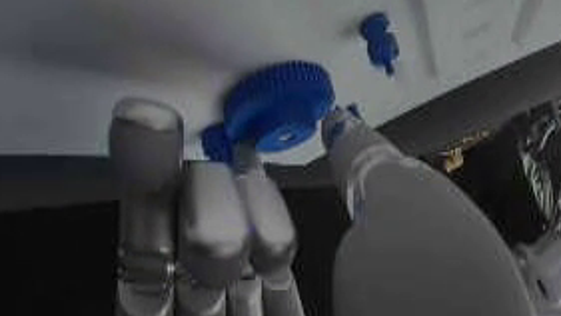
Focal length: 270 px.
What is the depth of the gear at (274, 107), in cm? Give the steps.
Actual span: about 5.9 cm
Edges: (219, 118), (335, 95)
Span in the image = sqrt((335 - 219)^2 + (118 - 95)^2) = 118 px
Distance = focal length * actual span / span in the image = 270 * 5.9 / 118 = 13.5 cm
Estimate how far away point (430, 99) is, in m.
0.233
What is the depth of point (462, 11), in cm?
10.0
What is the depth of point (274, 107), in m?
0.125
